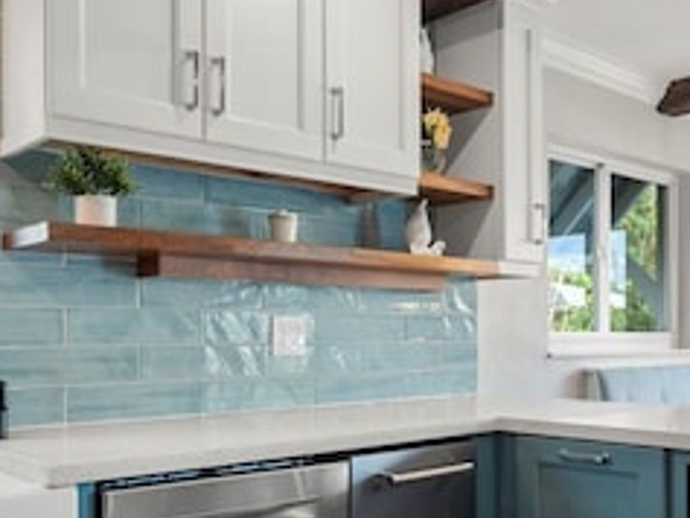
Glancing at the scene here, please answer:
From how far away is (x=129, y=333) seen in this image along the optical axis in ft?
7.77

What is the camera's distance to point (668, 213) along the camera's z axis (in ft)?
16.2

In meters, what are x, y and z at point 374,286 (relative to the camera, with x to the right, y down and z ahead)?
(0.10, 0.10, 2.94)

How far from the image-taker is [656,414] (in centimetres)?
240

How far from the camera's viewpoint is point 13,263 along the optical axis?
220 cm

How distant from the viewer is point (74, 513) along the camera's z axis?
1.59 m

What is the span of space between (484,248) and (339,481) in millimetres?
1354

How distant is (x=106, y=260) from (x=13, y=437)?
1.75ft

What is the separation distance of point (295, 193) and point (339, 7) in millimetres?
564

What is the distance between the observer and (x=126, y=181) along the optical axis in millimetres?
2270

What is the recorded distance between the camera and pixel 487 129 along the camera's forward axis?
314 centimetres

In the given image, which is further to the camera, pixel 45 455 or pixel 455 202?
pixel 455 202

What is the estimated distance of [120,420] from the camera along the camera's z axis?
2321mm

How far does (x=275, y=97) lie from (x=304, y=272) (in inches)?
20.8

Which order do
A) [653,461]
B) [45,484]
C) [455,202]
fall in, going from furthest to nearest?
[455,202] → [653,461] → [45,484]

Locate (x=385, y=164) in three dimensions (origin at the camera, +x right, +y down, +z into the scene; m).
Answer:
(0.13, -0.28, 2.70)

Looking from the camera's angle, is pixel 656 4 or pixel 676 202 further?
pixel 676 202

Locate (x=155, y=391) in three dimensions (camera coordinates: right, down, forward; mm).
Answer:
(-522, 375, 2401)

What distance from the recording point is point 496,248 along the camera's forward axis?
10.0ft

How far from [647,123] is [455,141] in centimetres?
187

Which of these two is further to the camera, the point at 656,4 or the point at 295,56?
the point at 656,4

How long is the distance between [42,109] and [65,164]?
8.1 inches

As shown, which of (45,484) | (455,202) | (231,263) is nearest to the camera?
(45,484)
